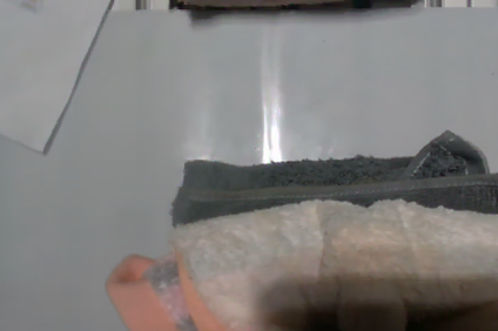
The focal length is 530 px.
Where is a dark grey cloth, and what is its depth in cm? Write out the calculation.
Location: (442, 177)
Opposite edges: (184, 181), (489, 173)
Apparent span = sqrt((489 - 184)^2 + (181 - 173)^2) = 305 px
True span: about 16.6 cm
Distance = focal length * true span / apparent span = 530 * 16.6 / 305 = 28.8 cm
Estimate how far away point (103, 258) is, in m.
0.331
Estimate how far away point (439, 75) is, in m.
0.337
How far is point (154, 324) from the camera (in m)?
0.159
